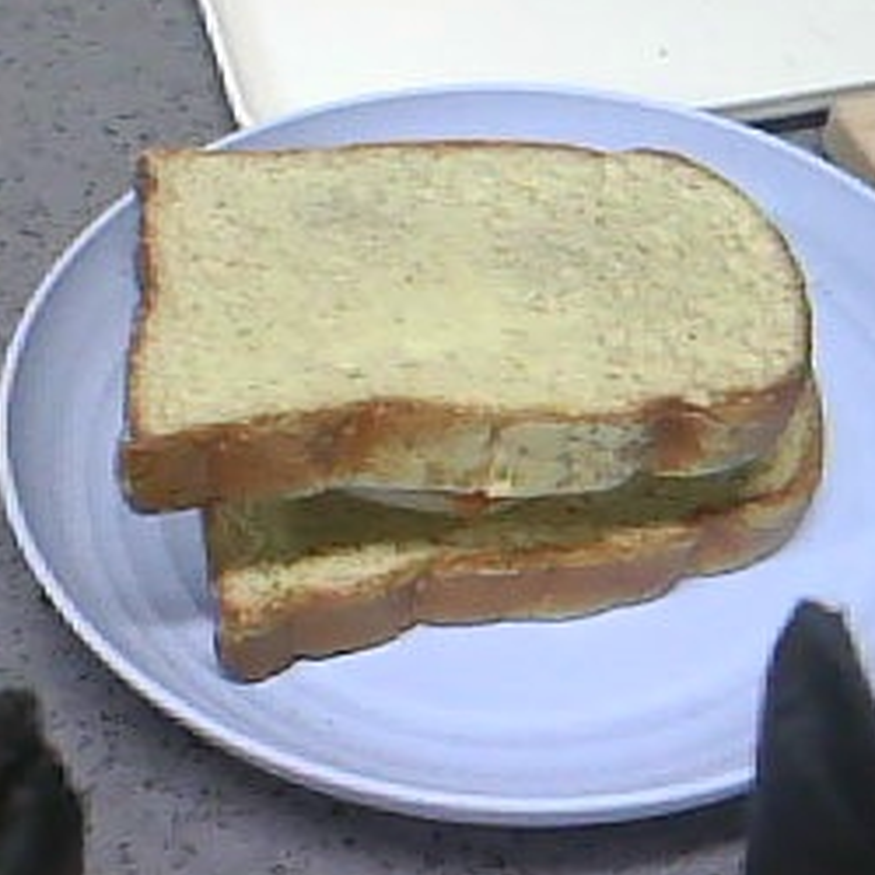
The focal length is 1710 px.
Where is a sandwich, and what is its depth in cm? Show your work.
Pixel: (456, 383)
Edge pixels: (129, 417), (818, 394)
Size in the image = √((818 − 129)² + (417 − 394)²) = 689 px
Actual size ≈ 13.9 cm
Depth = focal length × actual size / size in the image = 1710 × 13.9 / 689 = 34.5 cm
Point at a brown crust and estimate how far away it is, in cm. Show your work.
Pixel: (470, 586)
Edge pixels: (234, 678), (819, 472)
Size in the image = √((819 − 234)² + (678 − 472)²) = 620 px
Actual size ≈ 13.3 cm
Depth = focal length × actual size / size in the image = 1710 × 13.3 / 620 = 36.7 cm
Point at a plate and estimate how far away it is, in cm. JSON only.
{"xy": [610, 715], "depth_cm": 34.9}
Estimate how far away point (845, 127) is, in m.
0.473
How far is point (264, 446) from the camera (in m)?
0.320
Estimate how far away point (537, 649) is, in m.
0.362
